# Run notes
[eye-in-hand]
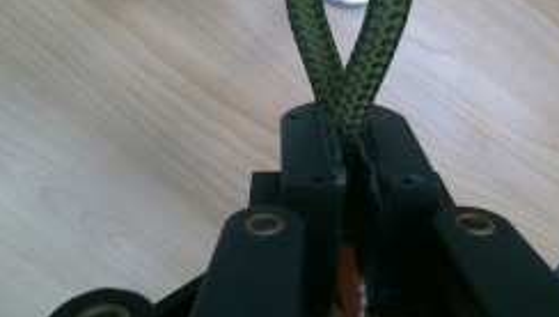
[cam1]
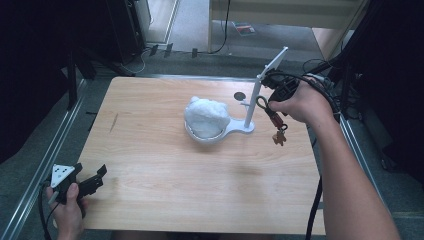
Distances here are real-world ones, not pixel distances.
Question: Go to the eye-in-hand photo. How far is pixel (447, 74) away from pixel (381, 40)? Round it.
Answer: 24 cm

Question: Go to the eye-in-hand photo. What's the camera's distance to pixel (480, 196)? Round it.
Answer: 33 cm

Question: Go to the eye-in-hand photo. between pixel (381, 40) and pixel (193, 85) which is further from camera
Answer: Pixel (193, 85)

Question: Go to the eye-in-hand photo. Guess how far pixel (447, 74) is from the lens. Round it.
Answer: 31 cm

